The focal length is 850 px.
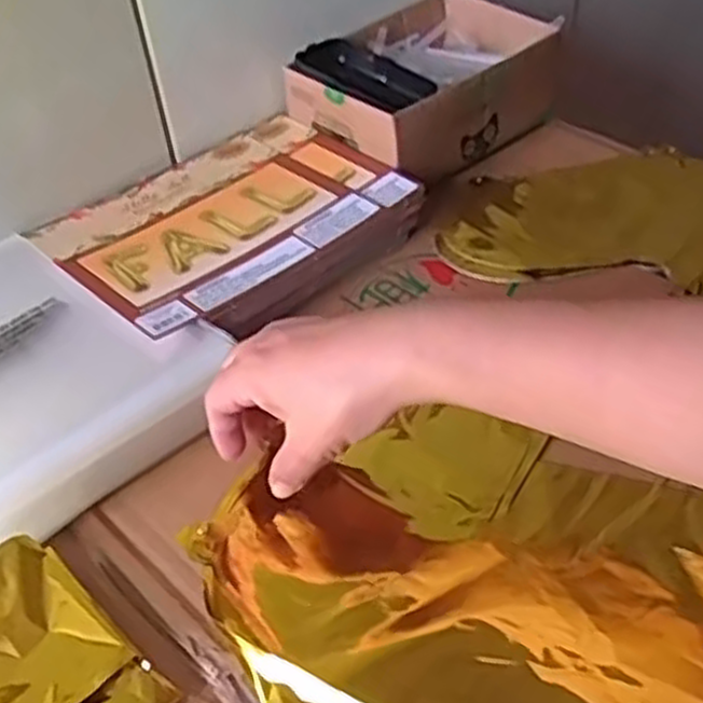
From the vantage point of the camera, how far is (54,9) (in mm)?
579

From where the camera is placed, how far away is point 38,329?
55.1 centimetres

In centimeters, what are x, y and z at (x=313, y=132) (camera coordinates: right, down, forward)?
(-2.9, -16.7, 70.2)

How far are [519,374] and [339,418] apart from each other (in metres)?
0.087

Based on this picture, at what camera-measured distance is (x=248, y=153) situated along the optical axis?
2.252ft

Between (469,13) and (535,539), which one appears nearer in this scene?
(535,539)

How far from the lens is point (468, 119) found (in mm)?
678

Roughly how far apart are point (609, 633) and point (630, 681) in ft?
0.082

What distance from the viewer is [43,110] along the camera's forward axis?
0.608 metres

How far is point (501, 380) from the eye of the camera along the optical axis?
1.185 feet

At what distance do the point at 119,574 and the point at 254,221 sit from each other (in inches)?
10.81

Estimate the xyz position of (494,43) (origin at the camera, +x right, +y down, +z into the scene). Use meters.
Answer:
(0.122, -0.254, 0.767)

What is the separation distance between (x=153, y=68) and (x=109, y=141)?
6.0 cm

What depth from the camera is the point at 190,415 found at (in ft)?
1.623

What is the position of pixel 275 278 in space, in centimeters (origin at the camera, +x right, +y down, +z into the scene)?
(-4.9, -4.4, 56.7)

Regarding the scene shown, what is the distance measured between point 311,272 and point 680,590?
0.307m

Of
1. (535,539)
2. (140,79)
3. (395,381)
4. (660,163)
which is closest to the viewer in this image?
(395,381)

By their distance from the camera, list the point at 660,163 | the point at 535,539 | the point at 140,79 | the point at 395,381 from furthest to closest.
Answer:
the point at 660,163
the point at 140,79
the point at 535,539
the point at 395,381

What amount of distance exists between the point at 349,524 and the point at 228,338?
0.441 ft

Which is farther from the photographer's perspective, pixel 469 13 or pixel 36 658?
pixel 469 13

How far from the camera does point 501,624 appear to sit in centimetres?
39.8

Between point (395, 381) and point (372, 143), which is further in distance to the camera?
point (372, 143)

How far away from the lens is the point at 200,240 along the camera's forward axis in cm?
60.2
